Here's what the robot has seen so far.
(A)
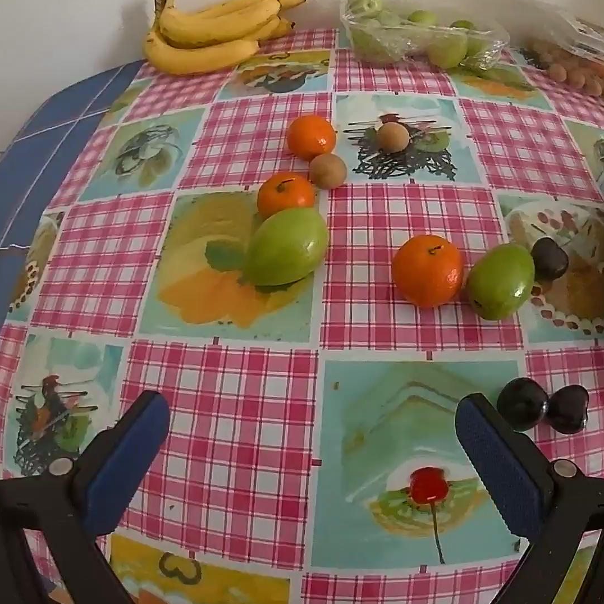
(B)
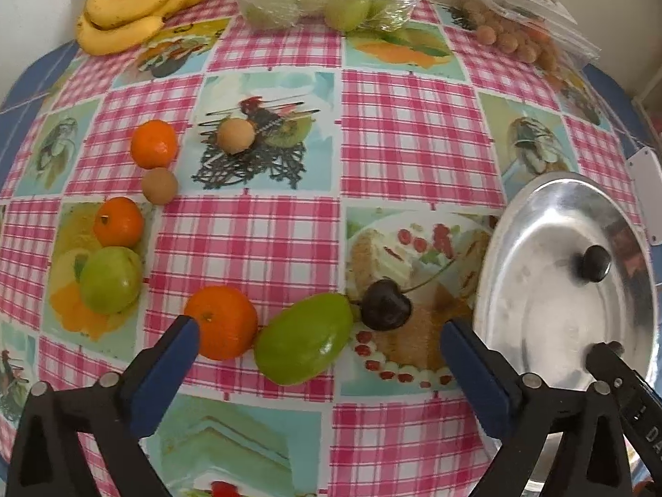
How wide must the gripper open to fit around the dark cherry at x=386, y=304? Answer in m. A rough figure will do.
roughly 0.03 m
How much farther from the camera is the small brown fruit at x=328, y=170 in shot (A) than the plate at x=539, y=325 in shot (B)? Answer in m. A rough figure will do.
0.07 m
